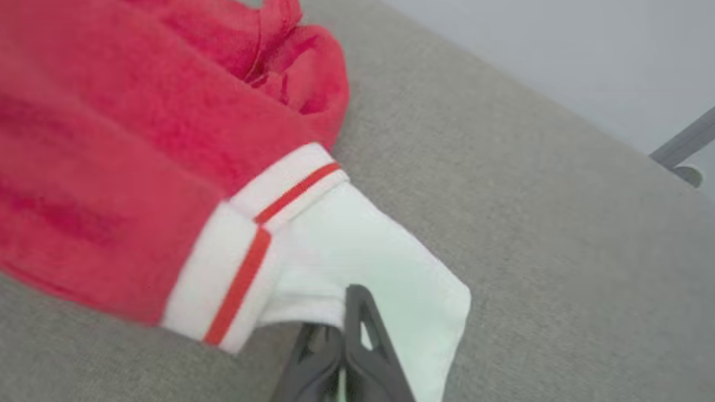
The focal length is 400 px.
The camera is separated from the surface at (594,295) by 25 cm.
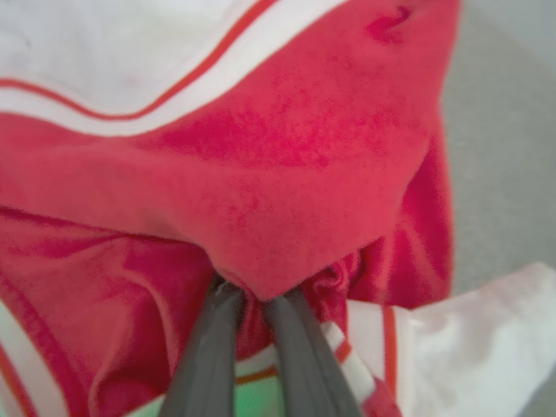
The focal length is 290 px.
The camera is separated from the surface at (512,214) by 22 cm.
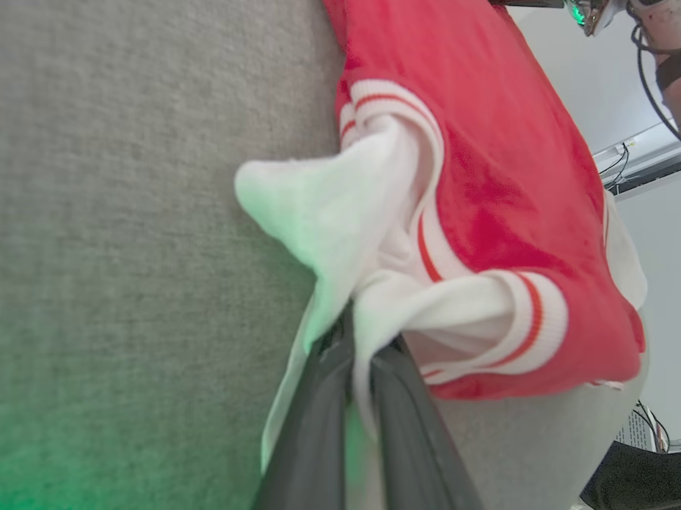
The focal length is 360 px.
The camera is separated from the surface at (205,396) by 8 cm.
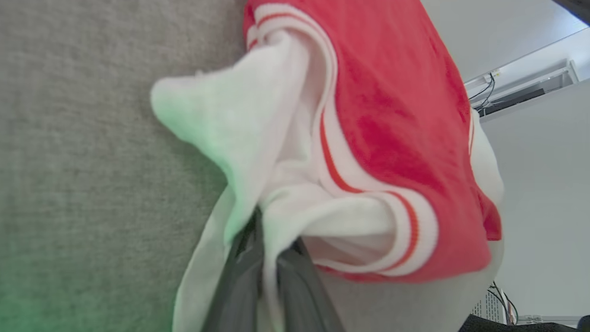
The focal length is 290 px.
The camera is separated from the surface at (86,236) by 6 cm.
